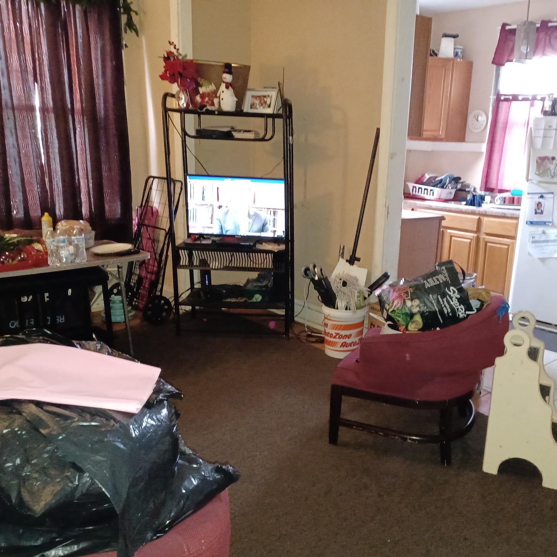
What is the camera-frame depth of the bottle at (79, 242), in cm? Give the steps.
Edges: (76, 226), (80, 263)
Physical size across the view ≈ 21.9 cm
Size in the image = √((80 − 76)² + (263 − 226)²) = 37 px
Focal length ≈ 580 px
Distance = focal length × physical size ÷ size in the image = 580 × 21.9 ÷ 37 = 343.3 cm
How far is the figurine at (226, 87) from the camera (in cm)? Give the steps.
Edges: (225, 63), (228, 111)
Physical size across the view ≈ 32.8 cm
Size in the image = √((228 − 225)² + (111 − 63)²) = 48 px
Distance = focal length × physical size ÷ size in the image = 580 × 32.8 ÷ 48 = 396.3 cm
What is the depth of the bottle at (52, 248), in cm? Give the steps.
Edges: (50, 230), (52, 266)
Physical size across the view ≈ 20.9 cm
Size in the image = √((52 − 50)² + (266 − 230)²) = 36 px
Distance = focal length × physical size ÷ size in the image = 580 × 20.9 ÷ 36 = 336.7 cm
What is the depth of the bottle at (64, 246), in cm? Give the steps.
Edges: (65, 231), (68, 264)
Physical size across the view ≈ 19.4 cm
Size in the image = √((68 − 65)² + (264 − 231)²) = 33 px
Distance = focal length × physical size ÷ size in the image = 580 × 19.4 ÷ 33 = 341.0 cm
